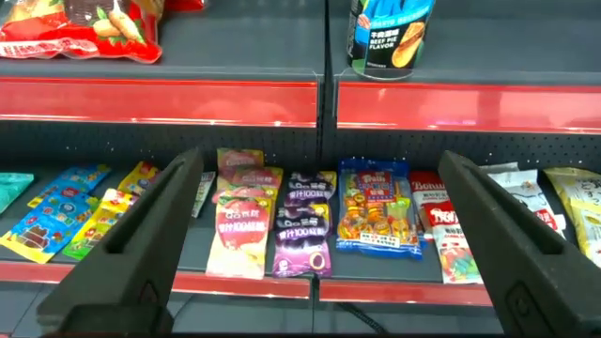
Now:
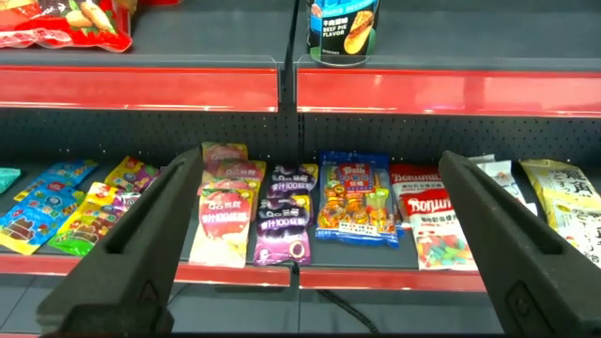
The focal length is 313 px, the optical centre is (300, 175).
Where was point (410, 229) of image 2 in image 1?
[433, 240]
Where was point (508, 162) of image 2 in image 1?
[534, 172]
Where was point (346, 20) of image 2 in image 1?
[396, 32]
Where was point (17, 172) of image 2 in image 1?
[30, 177]
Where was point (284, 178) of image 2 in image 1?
[301, 186]
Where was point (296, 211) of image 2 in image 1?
[315, 221]
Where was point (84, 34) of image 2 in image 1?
[112, 44]
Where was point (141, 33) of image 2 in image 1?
[167, 42]
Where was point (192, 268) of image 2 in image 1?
[210, 279]
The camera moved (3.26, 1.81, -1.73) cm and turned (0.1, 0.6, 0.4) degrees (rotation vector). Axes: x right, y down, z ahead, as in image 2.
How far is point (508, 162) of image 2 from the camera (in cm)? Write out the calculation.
Same point in image 1: (534, 172)
Lens distortion: small
With the camera's turn undone = (534, 172) rotated by (-0.1, -0.6, -0.4) degrees = (529, 171)
Disparity in x = 529 - 508 = 21 px
Pixels from centre = 529 - 300 = 229 px
Depth = (focal length · move right - pixels from centre · move ahead) / disparity = (313 · 3.26 - 229 · (-1.73)) / 21 = (1020.38 - (-396.17)) / 21 = 1416.55 / 21 = 67.5 cm
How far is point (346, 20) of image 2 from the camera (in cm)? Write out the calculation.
Same point in image 1: (396, 32)
Lens distortion: small
With the camera's turn undone = (396, 32) rotated by (-0.1, -0.6, -0.4) degrees = (391, 32)
Disparity in x = 391 - 346 = 45 px
Pixels from centre = 391 - 300 = 91 px
Depth = (focal length · move right - pixels from centre · move ahead) / disparity = (313 · 3.26 - 91 · (-1.73)) / 45 = (1020.38 - (-157.43)) / 45 = 1177.81 / 45 = 26.2 cm
